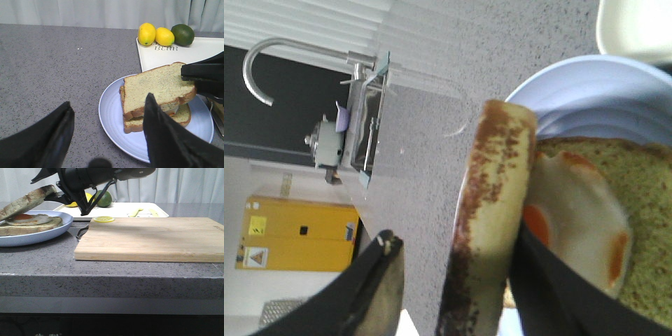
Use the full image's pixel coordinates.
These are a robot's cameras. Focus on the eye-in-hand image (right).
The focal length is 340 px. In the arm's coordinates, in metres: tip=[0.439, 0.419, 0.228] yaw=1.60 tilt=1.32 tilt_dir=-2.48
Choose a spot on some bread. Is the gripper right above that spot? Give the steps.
Bread: at (493, 209)
Going straight down, the gripper lands at: (608, 271)
Error right in the picture ≈ 0.030 m (as if seen from straight overhead; perspective puts the point's pixel left of the landing spot)
Error up in the picture ≈ 0.004 m
Picture right, in the arm's axes = (cos(yaw), sin(yaw)) = (cos(1.60), sin(1.60)) = (-0.029, 1.000)
Picture up, in the arm's axes = (-sin(yaw), cos(yaw)) = (-1.000, -0.029)
Move = error right × picture right + error up × picture up = 0.030 × (-0.029, 1.000) + 0.004 × (-1.000, -0.029) = (-0.005, 0.030) m
New position = tip + move = (0.439, 0.419) + (-0.005, 0.030) = (0.434, 0.449) m
Distance to move = √((-0.005)² + 0.030²) = 0.030 m
Lined up (within 0.02 m)? 0.030 ≥ 0.02, so no
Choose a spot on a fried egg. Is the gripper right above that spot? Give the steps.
Fried egg: at (574, 217)
Going straight down, the gripper lands at: (608, 271)
Error right in the picture ≈ -0.010 m
Error up in the picture ≈ 0.026 m
Picture right, in the arm's axes = (cos(yaw), sin(yaw)) = (cos(1.60), sin(1.60)) = (-0.029, 1.000)
Picture up, in the arm's axes = (-sin(yaw), cos(yaw)) = (-1.000, -0.029)
Move = error right × picture right + error up × picture up = -0.010 × (-0.029, 1.000) + 0.026 × (-1.000, -0.029) = (-0.026, -0.011) m
New position = tip + move = (0.439, 0.419) + (-0.026, -0.011) = (0.413, 0.408) m
Distance to move = √((-0.026)² + (-0.011)²) = 0.028 m
Lined up (within 0.02 m)? 0.028 ≥ 0.02, so no
